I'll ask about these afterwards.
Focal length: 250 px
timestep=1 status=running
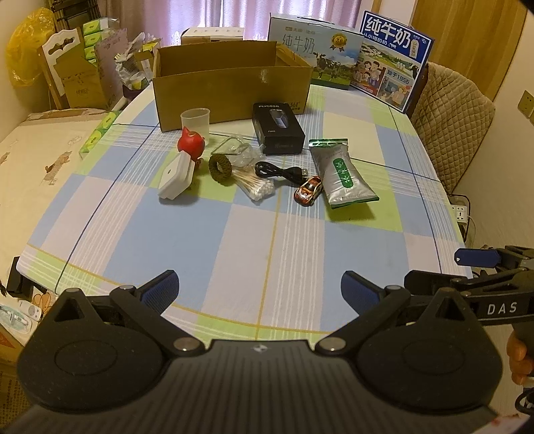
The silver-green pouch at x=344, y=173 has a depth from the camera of 15.1in.
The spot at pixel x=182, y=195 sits 14.9in from the camera.
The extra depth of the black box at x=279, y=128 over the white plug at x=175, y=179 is 4.6in.
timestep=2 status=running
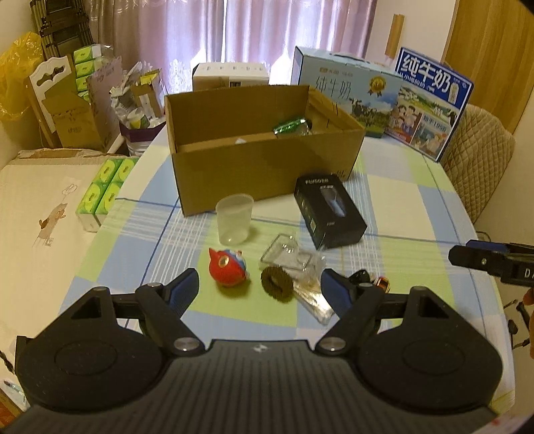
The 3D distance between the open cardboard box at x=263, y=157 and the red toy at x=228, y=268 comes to 6.8in.
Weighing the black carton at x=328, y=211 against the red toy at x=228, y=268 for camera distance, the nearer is the red toy.
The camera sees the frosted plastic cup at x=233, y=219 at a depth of 13.7in.
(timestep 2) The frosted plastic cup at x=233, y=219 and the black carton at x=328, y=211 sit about 5.7in from each other.
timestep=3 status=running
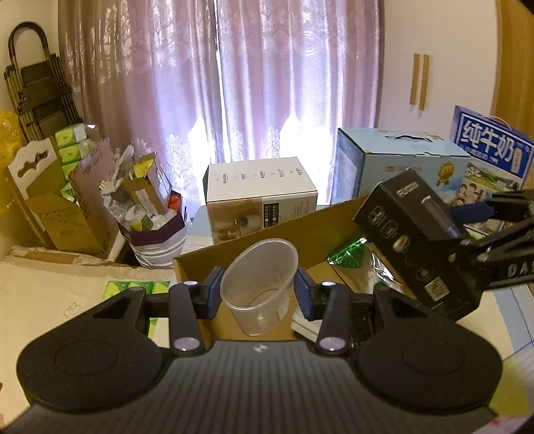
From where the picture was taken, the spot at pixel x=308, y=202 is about 15.7in away.
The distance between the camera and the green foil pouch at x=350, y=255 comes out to 16.4in.
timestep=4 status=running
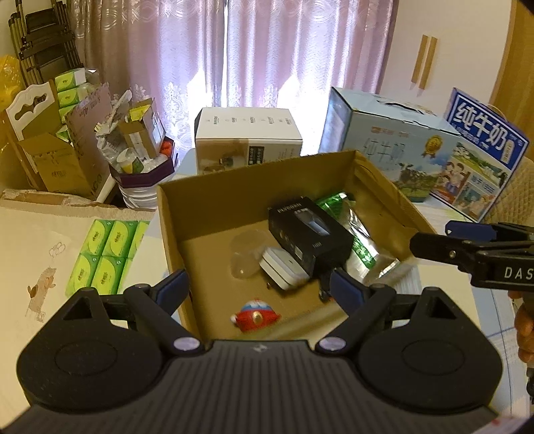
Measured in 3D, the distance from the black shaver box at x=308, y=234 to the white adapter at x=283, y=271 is 2.7in.
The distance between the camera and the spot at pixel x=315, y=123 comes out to 53.7in.
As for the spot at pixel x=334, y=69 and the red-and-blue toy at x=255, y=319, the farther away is the spot at pixel x=334, y=69.
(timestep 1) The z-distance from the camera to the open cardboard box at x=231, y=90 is 18.1in.
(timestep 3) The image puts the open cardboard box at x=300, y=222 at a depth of 13.7in.
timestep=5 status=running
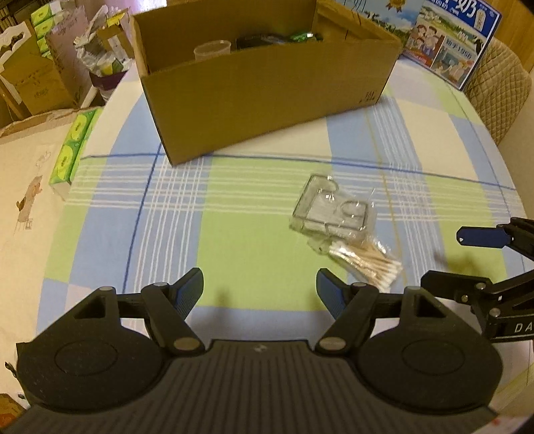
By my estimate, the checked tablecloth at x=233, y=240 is 9.5in from the camera.
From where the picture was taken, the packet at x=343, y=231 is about 9.6in away.
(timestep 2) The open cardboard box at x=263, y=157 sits 14.4in from the camera.
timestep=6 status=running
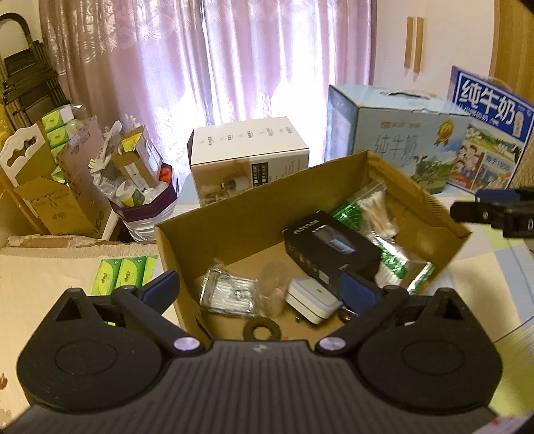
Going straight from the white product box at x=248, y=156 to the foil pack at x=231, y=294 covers 7.6in.
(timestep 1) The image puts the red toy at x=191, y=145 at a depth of 14.2in.
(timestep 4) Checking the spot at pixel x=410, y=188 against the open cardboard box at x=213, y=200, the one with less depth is the open cardboard box at x=213, y=200.
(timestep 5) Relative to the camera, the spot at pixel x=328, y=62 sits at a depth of 9.2in.
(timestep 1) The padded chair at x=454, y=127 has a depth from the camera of 29.3in.
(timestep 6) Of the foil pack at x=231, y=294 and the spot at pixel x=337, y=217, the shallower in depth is the foil pack at x=231, y=294.
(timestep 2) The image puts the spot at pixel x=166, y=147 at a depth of 20.7in.
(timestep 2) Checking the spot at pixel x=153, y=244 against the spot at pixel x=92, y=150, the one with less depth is the spot at pixel x=153, y=244.
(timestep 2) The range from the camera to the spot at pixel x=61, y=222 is 26.3in.
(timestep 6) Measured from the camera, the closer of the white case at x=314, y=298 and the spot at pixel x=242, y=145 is the white case at x=314, y=298.
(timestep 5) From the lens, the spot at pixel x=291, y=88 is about 9.8in away.
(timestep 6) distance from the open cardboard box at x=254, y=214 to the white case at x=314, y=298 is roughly 5.2in
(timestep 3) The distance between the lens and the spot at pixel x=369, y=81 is 42.5in.
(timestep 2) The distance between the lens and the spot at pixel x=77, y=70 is 33.9in.
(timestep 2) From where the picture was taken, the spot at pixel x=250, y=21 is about 43.6in away.
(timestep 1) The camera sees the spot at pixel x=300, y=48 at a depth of 24.4in.
